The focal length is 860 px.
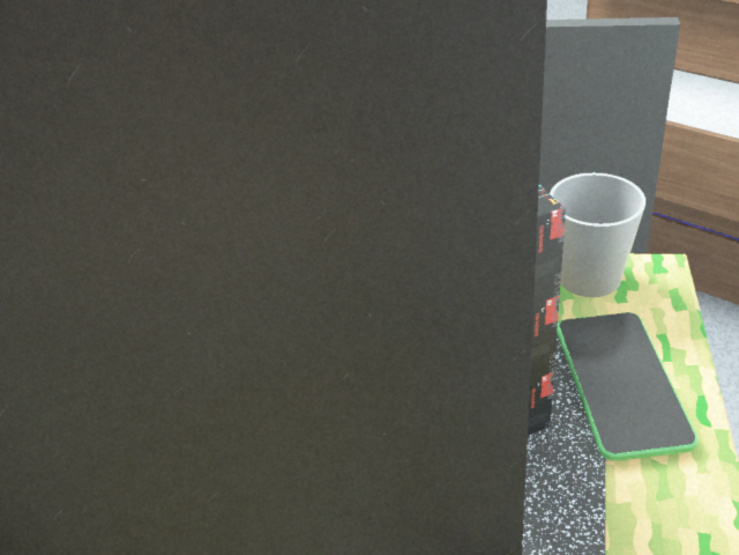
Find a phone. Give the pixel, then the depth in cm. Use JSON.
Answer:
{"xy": [625, 387], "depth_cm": 70.3}

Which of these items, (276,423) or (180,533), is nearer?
(276,423)

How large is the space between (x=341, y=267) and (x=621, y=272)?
0.563 meters

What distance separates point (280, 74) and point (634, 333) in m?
0.576

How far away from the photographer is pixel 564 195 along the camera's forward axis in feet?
2.646

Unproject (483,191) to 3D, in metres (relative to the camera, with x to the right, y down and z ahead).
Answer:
(0.037, -0.028, 0.276)

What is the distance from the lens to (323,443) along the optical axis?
349mm

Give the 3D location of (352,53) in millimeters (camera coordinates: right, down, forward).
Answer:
(-5, -64, 245)

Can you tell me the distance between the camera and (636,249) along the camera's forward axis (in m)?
1.137

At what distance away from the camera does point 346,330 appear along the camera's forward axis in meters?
0.311

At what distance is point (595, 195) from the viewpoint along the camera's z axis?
0.815 m

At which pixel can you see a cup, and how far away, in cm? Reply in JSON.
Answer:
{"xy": [597, 244], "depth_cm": 75.8}

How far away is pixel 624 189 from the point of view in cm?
79.5

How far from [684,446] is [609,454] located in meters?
0.058

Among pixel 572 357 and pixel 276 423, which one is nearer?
pixel 276 423

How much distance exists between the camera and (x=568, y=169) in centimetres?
107.3

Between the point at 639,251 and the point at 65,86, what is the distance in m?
0.998

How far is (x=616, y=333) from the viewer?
0.753 metres
